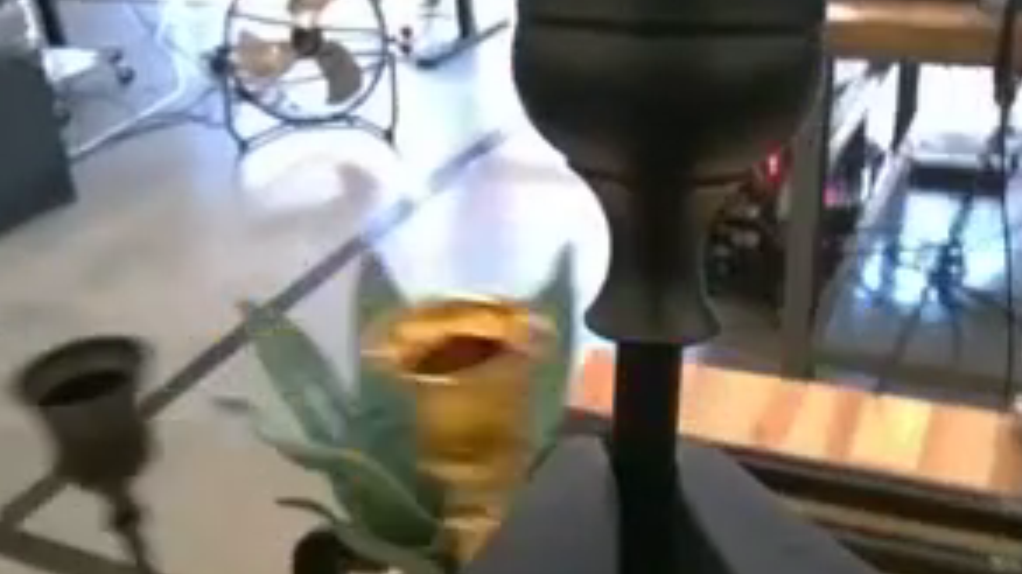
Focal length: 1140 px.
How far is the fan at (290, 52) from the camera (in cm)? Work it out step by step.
True size ≈ 62.7 cm
Edge pixels: (218, 56), (389, 47)
Size in the image = √((389 - 218)² + (56 - 47)²) = 171 px
Distance = focal length · true size / size in the image = 1140 · 62.7 / 171 = 418.0 cm
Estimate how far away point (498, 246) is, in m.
3.269
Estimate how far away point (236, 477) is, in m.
2.376
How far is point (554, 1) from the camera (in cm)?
8.5
